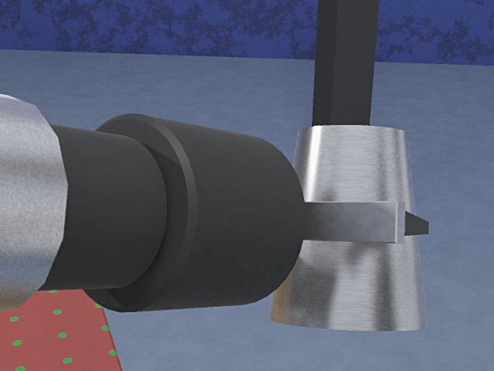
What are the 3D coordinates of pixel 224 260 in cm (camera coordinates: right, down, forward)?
(-0.7, 2.3, 25.3)

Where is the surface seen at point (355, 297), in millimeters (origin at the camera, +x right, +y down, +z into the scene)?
(44, 46, 328)

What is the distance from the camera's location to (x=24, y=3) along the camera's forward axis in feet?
11.659

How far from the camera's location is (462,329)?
66.03 inches

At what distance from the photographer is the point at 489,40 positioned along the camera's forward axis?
346.8 cm

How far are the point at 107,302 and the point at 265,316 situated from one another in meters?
1.477

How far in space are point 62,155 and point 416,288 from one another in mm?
183

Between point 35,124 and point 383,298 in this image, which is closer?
point 35,124

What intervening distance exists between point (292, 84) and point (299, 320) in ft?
9.604

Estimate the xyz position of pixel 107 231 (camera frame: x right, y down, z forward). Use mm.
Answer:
(-38, 13, 223)

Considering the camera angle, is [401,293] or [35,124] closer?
[35,124]

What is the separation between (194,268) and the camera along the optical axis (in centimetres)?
24.4

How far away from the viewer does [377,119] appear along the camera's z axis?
285.8 cm

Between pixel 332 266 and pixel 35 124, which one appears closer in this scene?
pixel 35 124

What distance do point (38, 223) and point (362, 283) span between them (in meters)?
0.167

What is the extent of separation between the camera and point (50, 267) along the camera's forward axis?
0.206 meters

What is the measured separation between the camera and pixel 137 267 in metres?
0.239

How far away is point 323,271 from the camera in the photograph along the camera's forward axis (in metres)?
0.333

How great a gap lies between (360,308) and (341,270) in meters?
0.017

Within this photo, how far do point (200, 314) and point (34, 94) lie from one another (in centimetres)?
164.2

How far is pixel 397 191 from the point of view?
34.2 cm
